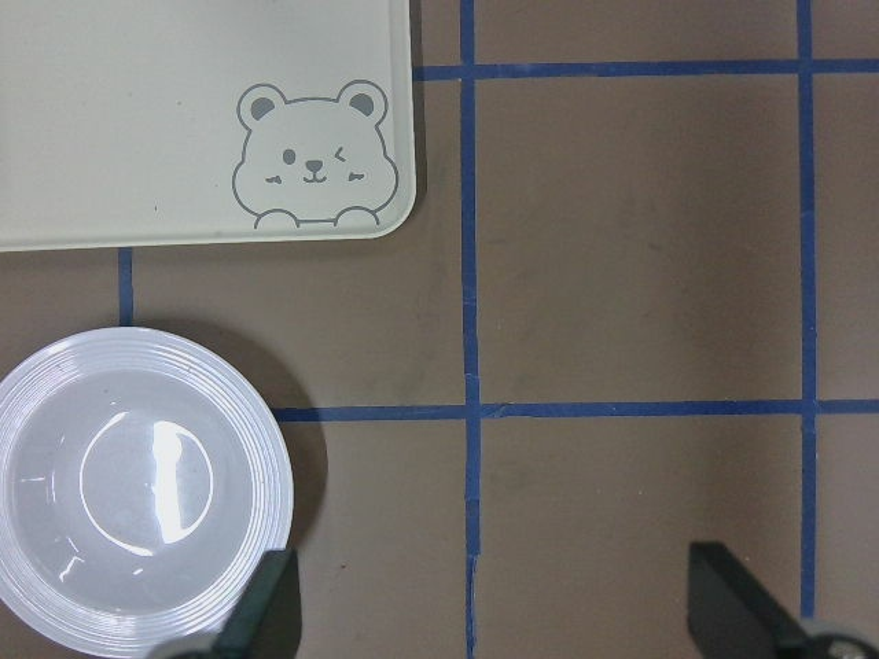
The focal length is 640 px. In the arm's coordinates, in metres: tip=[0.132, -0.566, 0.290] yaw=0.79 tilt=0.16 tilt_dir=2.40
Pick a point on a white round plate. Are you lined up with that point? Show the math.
White round plate: pixel (147, 479)
Spot straight below the gripper: (464, 429)
Error right in the image ≈ -0.224 m
Error up in the image ≈ -0.031 m
Image right, in the arm's axes = (cos(yaw), sin(yaw)) = (cos(0.79), sin(0.79)) = (0.704, 0.710)
Image up, in the arm's axes = (-sin(yaw), cos(yaw)) = (-0.710, 0.704)
Move = error right × image right + error up × image up = -0.224 × (0.704, 0.710) + (-0.031) × (-0.710, 0.704) = (-0.136, -0.181) m
Target = tip + move = (0.132, -0.566) + (-0.136, -0.181) = (-0.004, -0.747) m
Distance to move = √((-0.136)² + (-0.181)²) = 0.226 m
Lined up (within 0.02 m)? 0.226 ≥ 0.02, so no
